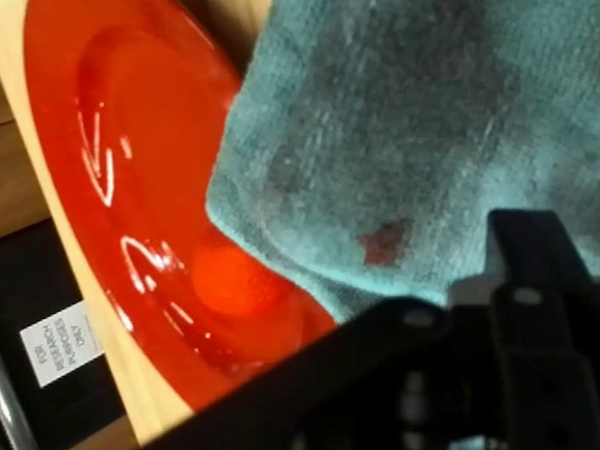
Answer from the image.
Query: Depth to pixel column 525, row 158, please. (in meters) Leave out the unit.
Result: 0.170
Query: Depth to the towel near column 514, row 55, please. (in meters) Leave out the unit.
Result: 0.161
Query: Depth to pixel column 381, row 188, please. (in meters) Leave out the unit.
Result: 0.181
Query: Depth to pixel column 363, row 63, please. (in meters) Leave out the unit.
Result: 0.164
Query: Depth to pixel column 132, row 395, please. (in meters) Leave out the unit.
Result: 0.627
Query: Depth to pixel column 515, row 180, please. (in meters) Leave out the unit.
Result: 0.173
